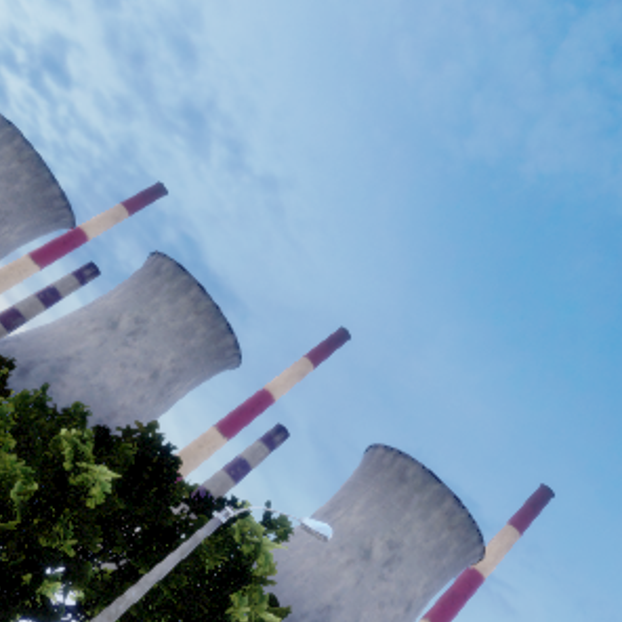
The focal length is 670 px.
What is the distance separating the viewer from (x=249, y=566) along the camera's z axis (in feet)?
82.5

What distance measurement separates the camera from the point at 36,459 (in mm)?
19323

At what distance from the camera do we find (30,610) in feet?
47.9

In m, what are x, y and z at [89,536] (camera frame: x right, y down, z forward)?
(-5.20, 5.64, 16.61)

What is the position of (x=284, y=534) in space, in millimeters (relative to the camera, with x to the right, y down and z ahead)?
(-882, 8997, 25793)

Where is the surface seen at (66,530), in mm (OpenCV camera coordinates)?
(-5552, 5312, 16157)

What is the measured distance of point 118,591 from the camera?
18.6 meters

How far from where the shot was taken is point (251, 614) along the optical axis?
3465cm

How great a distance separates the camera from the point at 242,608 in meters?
24.4

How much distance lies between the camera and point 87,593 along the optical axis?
19.5 metres

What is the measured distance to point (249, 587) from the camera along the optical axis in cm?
2341

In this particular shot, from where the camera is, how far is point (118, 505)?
1738 cm
